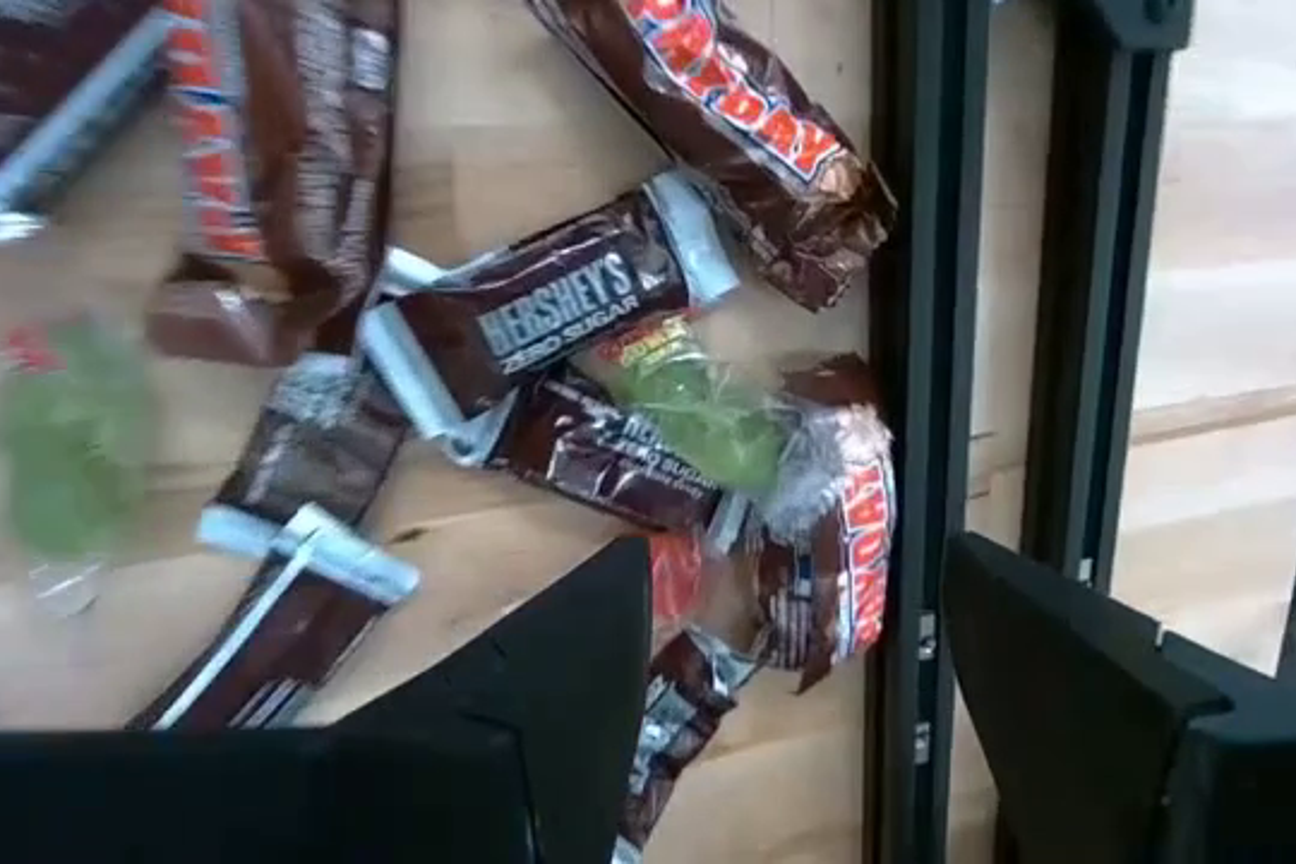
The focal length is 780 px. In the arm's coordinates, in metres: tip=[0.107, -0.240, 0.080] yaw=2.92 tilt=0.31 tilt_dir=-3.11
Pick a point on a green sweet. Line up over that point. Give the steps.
Green sweet: pixel (702, 421)
Going straight down, the gripper lands at: (682, 422)
Error right in the image ~ 0.004 m
Error up in the image ~ 0.000 m
Image right, in the arm's axes = (cos(yaw), sin(yaw)) = (cos(2.92), sin(2.92)) = (-0.976, 0.220)
Image up, in the arm's axes = (-sin(yaw), cos(yaw)) = (-0.220, -0.976)
Move = error right * image right + error up * image up = 0.004 * (-0.976, 0.220) + 0.000 * (-0.220, -0.976) = (-0.004, 0.001) m
New position = tip + move = (0.107, -0.240) + (-0.004, 0.001) = (0.103, -0.239) m
Length of the move = sqrt((-0.004)**2 + 0.001**2) = 0.004 m
Lined up before moving (within 0.02 m)? 0.004 < 0.02, so yes
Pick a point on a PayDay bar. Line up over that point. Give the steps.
PayDay bar: pixel (726, 102)
Going straight down, the gripper lands at: (682, 422)
Error right in the image ~ 0.010 m
Error up in the image ~ 0.069 m
Image right, in the arm's axes = (cos(yaw), sin(yaw)) = (cos(2.92), sin(2.92)) = (-0.976, 0.220)
Image up, in the arm's axes = (-sin(yaw), cos(yaw)) = (-0.220, -0.976)
Move = error right * image right + error up * image up = 0.010 * (-0.976, 0.220) + 0.069 * (-0.220, -0.976) = (-0.025, -0.065) m
New position = tip + move = (0.107, -0.240) + (-0.025, -0.065) = (0.082, -0.305) m
Length of the move = sqrt((-0.025)**2 + (-0.065)**2) = 0.070 m
Lined up before moving (within 0.02 m)? 0.070 >= 0.02, so no
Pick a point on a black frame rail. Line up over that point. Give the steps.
Black frame rail: pixel (915, 361)
Going straight down, the gripper lands at: (682, 422)
Error right in the image ~ 0.060 m
Error up in the image ~ 0.010 m
Image right, in the arm's axes = (cos(yaw), sin(yaw)) = (cos(2.92), sin(2.92)) = (-0.976, 0.220)
Image up, in the arm's axes = (-sin(yaw), cos(yaw)) = (-0.220, -0.976)
Move = error right * image right + error up * image up = 0.060 * (-0.976, 0.220) + 0.010 * (-0.220, -0.976) = (-0.061, 0.003) m
New position = tip + move = (0.107, -0.240) + (-0.061, 0.003) = (0.046, -0.237) m
Length of the move = sqrt((-0.061)**2 + 0.003**2) = 0.061 m
Lined up before moving (within 0.02 m)? 0.061 >= 0.02, so no
